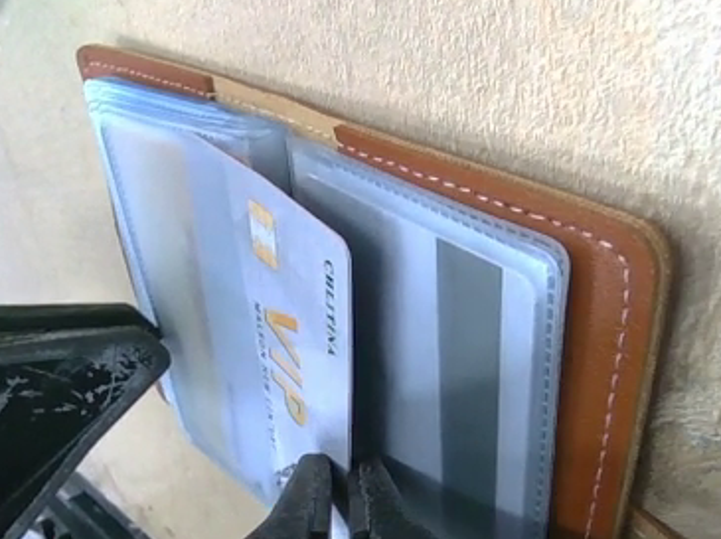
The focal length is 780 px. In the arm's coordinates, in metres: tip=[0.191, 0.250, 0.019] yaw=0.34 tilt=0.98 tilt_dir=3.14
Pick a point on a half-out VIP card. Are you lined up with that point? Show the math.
Half-out VIP card: pixel (287, 326)
Spot straight below the gripper: (388, 448)
Offset right in the picture ≈ -0.012 m
Offset up in the picture ≈ 0.028 m
Picture right, in the arm's axes = (cos(yaw), sin(yaw)) = (cos(0.34), sin(0.34)) = (0.943, 0.333)
Picture up, in the arm's axes = (-sin(yaw), cos(yaw)) = (-0.333, 0.943)
Move = offset right × picture right + offset up × picture up = -0.012 × (0.943, 0.333) + 0.028 × (-0.333, 0.943) = (-0.021, 0.022) m
New position = tip + move = (0.191, 0.250) + (-0.021, 0.022) = (0.170, 0.272) m
Length of the move = √((-0.021)² + 0.022²) = 0.030 m
Lined up (within 0.02 m)? 0.030 ≥ 0.02, so no
